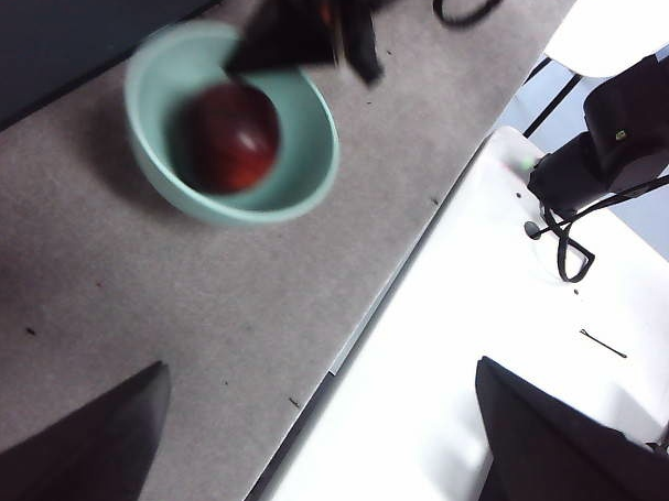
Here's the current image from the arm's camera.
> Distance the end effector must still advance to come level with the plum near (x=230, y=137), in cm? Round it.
approx. 20 cm
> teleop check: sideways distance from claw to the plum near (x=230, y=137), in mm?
left: 57 mm
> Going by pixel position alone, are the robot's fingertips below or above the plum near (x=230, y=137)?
below
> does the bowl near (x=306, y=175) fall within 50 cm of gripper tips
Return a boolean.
true
